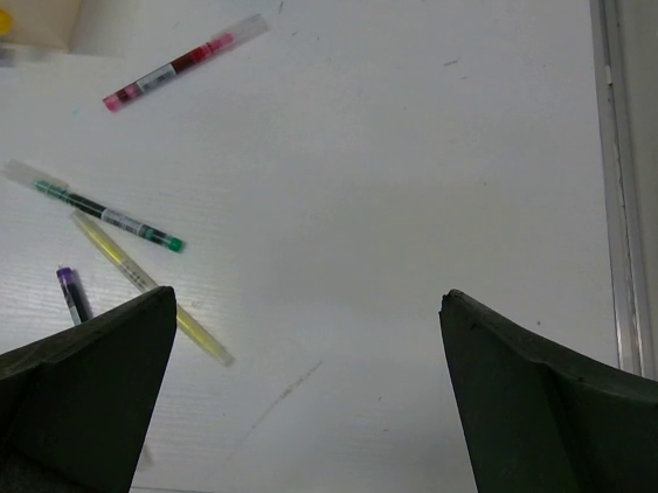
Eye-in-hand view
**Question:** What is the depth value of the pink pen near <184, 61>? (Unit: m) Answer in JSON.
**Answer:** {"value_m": 0.355}

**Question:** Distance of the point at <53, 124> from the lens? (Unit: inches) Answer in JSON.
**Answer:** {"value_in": 13.4}

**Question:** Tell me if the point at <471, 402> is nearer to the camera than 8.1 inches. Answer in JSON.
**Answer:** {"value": true}

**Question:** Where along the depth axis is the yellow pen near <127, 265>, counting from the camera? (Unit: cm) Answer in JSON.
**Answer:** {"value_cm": 31.9}

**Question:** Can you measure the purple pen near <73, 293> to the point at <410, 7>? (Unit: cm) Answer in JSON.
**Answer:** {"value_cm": 34.7}

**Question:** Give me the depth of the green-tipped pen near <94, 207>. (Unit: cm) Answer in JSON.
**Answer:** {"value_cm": 32.4}

